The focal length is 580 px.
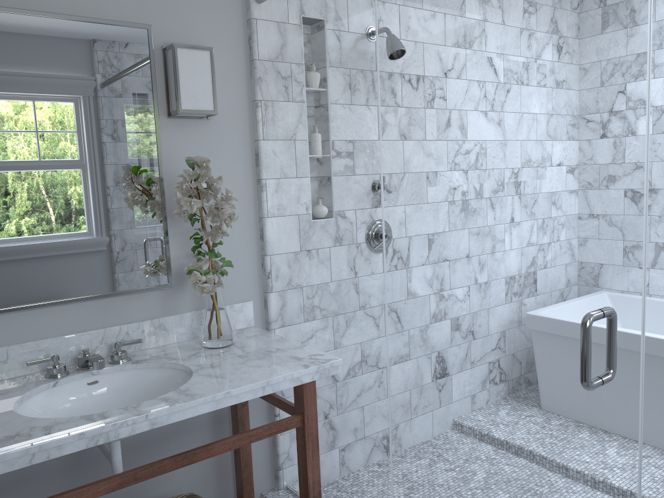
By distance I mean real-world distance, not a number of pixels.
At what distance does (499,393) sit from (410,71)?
2.97m

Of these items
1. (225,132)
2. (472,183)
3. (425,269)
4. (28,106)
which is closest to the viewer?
(28,106)

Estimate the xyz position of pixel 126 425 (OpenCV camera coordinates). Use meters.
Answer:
(-0.55, 0.47, 1.54)

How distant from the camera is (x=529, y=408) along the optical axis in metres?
4.19

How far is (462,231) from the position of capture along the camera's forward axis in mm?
4774

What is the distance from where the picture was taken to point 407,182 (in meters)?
4.94

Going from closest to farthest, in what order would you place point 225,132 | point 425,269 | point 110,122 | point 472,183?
point 110,122
point 225,132
point 425,269
point 472,183

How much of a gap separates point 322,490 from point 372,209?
2.28 m

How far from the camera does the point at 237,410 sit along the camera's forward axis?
7.71 feet

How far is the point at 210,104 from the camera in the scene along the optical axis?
220 centimetres

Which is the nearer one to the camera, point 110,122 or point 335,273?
point 110,122

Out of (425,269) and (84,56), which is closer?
(84,56)

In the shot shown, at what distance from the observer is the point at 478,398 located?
4.32 meters

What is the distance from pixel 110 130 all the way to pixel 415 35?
4.09 metres

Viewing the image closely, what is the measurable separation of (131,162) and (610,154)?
4.52 metres

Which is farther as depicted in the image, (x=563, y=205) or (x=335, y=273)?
(x=563, y=205)

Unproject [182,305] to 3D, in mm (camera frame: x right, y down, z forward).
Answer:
(-593, 222, 2281)

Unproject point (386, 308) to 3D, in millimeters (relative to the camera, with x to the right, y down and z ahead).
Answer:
(414, 459, 4398)

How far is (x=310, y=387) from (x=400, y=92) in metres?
3.92

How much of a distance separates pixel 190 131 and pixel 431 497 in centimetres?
271

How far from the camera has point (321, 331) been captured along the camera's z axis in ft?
15.2

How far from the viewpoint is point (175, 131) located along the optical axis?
7.26 feet

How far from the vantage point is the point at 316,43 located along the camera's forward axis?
570 centimetres
